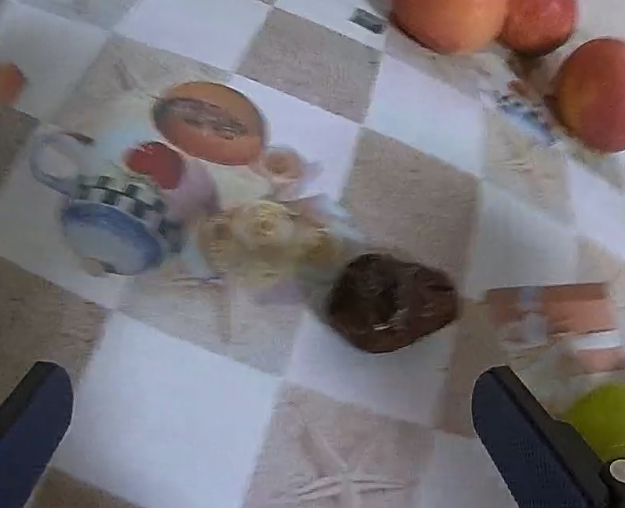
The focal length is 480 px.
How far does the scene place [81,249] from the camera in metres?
0.166

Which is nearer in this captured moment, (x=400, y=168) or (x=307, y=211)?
(x=307, y=211)

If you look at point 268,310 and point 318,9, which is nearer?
point 268,310

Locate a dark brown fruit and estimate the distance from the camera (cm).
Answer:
(391, 312), 16.3 cm

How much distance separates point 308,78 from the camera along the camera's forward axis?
0.227m

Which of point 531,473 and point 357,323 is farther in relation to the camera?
point 357,323

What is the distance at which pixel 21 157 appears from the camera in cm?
17.0

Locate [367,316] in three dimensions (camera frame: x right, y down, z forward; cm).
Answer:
(1.9, 2.1, 16.3)

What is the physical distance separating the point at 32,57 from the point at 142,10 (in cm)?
6.3

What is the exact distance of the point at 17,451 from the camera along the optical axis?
0.074m

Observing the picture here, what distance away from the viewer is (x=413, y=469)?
0.571ft

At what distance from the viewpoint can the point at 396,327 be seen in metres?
0.165

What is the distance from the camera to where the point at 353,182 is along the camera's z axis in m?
0.212

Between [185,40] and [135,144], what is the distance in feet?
0.217

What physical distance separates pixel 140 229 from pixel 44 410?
0.328 feet

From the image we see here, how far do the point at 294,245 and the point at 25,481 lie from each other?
0.137 m

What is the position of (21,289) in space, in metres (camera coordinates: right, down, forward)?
(-0.106, 0.014, 0.153)

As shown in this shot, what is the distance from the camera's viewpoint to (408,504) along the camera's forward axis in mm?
168
